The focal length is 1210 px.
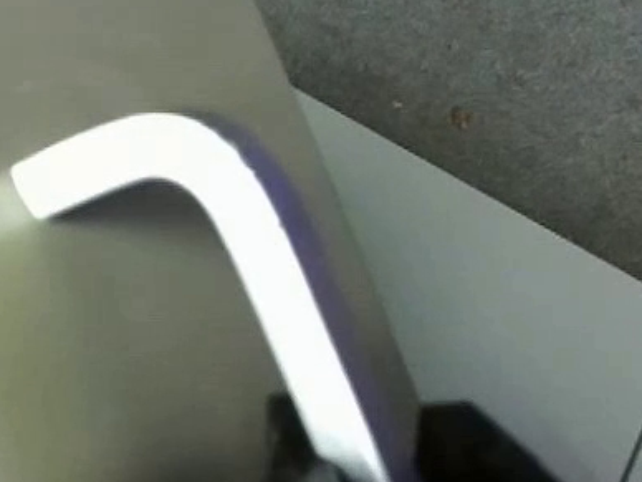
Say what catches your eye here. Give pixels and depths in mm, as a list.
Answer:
- bar handle (288, 297): 157 mm

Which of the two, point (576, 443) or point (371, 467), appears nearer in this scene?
point (371, 467)

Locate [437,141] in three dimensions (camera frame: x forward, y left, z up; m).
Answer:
(1.426, -0.126, 0.109)

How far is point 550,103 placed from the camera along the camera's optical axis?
1.38 meters

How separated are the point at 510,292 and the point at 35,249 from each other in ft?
2.90

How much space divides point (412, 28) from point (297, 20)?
0.451 ft

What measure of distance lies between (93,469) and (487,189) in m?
1.27

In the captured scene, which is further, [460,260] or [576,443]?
[460,260]

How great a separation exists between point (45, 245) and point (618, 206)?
4.066 feet

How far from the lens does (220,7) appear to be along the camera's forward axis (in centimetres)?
23.7

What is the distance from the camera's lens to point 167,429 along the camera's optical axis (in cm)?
18.0

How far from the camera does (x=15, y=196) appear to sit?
0.18 meters

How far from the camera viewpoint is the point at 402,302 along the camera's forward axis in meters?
0.91

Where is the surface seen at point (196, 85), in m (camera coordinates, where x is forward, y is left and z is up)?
(0.222, 0.023, 0.028)

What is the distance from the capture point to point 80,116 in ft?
0.66

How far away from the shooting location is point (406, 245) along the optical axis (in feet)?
3.36

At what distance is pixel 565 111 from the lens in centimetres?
137.6

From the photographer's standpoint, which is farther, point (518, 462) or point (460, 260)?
point (460, 260)
